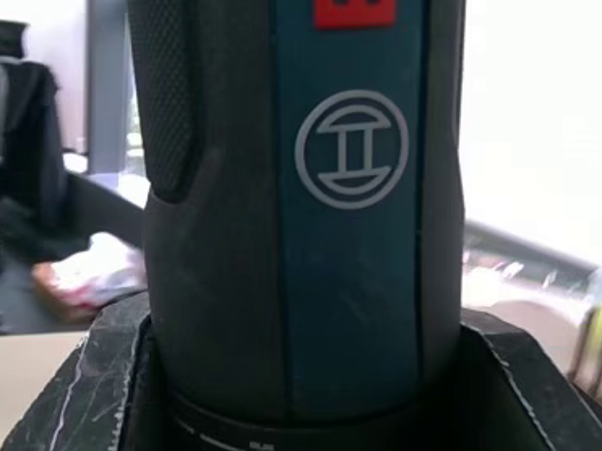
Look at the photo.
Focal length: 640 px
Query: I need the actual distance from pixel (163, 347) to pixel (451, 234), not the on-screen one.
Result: 0.036 m.
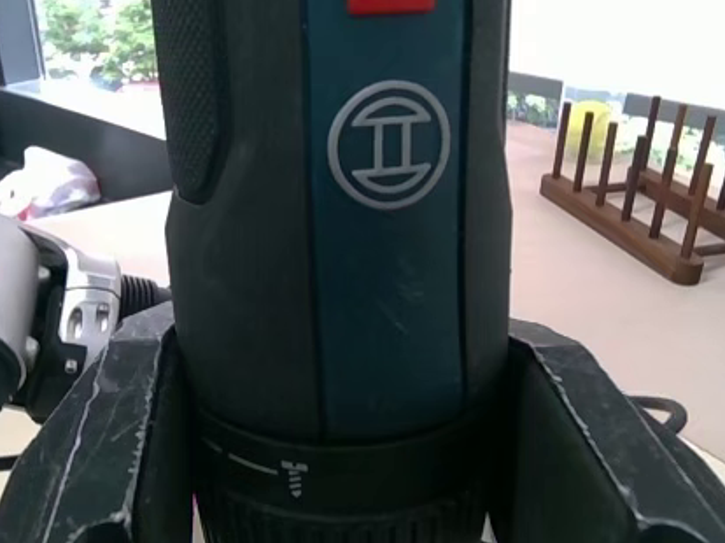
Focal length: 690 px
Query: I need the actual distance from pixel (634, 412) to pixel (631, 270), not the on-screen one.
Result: 0.523 m.
